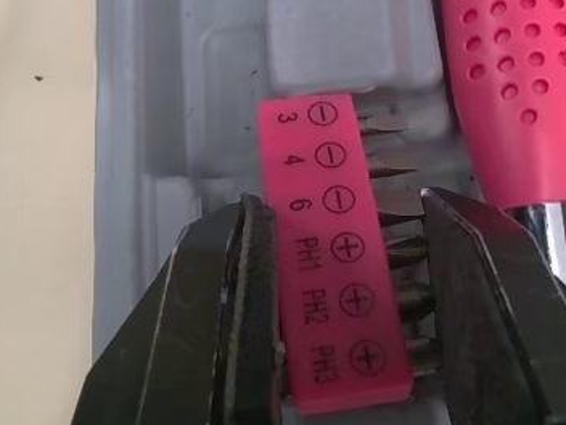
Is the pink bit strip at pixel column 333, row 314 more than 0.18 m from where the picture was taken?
No.
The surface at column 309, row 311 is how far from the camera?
I'd estimate 9.2 cm.
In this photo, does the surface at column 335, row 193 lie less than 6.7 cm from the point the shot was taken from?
No.
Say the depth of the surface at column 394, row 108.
About 10.7 cm.
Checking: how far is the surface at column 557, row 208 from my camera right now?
9.5 cm.
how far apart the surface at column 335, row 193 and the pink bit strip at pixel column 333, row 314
About 1.7 cm, straight-line.
